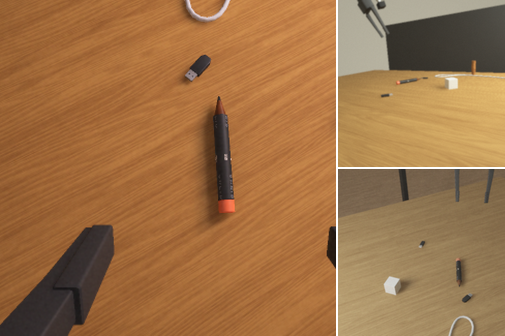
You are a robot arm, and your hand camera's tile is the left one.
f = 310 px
1. distance left right from fingers to the marker at (223,160), in inches? Answer in JSON. Count right as positive.
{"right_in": 0.9}
2. left/right + up/down from the gripper axis to the plug at (197,67)
Answer in inches. Answer in JSON. Count right and down as positive.
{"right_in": -0.2, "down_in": -2.6}
3. How far is the marker at (223,160) beyond where the jaws currently end, along the gripper axis, in inches? Answer in JSON.
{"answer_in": 9.2}
